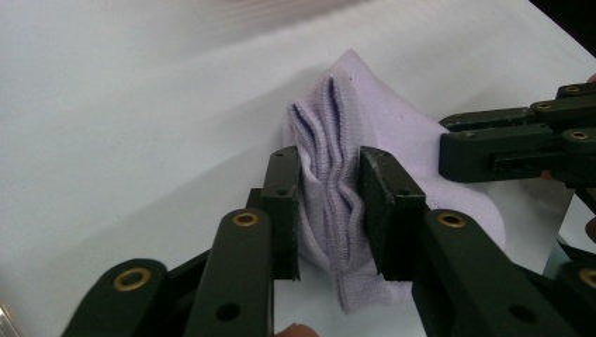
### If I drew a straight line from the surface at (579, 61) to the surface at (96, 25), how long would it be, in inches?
15.6 inches

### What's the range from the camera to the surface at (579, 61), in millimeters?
293 millimeters

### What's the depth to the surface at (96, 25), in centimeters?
12.7 centimeters

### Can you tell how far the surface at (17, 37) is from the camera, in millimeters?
114 millimeters

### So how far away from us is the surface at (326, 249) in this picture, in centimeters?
9.6 centimeters

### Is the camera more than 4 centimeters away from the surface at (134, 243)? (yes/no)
yes

